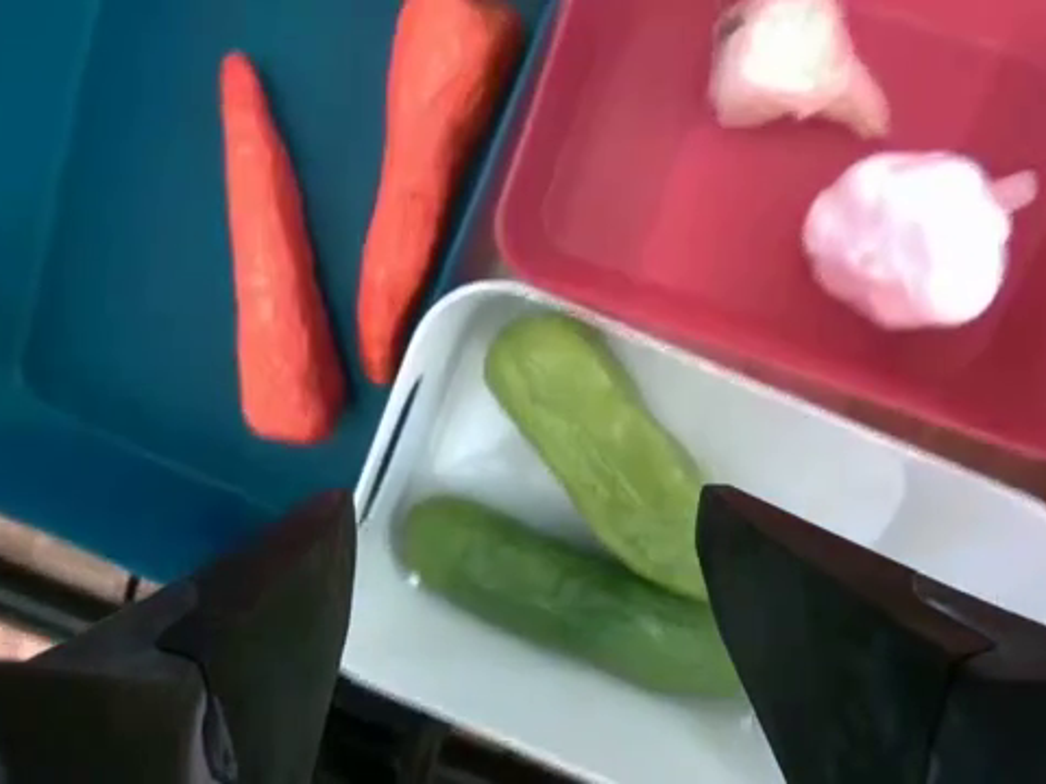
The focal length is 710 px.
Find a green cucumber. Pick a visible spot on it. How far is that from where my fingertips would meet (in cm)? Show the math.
Where the fingertips would meet: pixel (528, 522), depth ≈ 11.0 cm
Green cucumber: pixel (545, 589), depth ≈ 26.0 cm
Ahead = object depth - fingertip depth = 26.0 - 11.0 = 15.0 cm
Right of the fingertips ≈ 2.0 cm
Down from the fingertips ≈ 5.1 cm
Distance = √(ahead² + right² + down²) = √(15.0² + 2.0² + 5.1²) = 16.0 cm
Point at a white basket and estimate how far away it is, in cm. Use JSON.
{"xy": [879, 491], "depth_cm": 26.8}
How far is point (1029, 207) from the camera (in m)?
0.239
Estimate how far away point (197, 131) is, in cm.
27.5
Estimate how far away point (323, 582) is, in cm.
8.8
